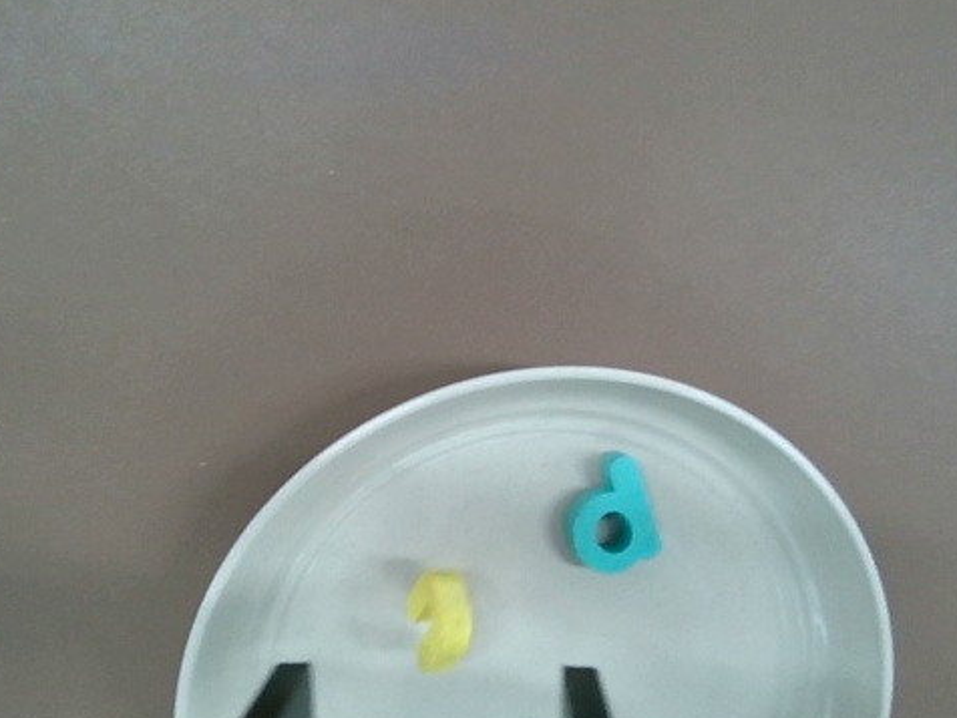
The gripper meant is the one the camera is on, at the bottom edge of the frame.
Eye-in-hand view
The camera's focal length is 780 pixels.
1. What three-part shift, in the hand's frame, reaches the teal looped letter at (612, 519), in cm? Count right and down and forward as positive.
+4.5, -2.6, +6.0
2. The yellow curved letter at (441, 622): nearer than 2.3 cm to the end effector's fingertips?
No.
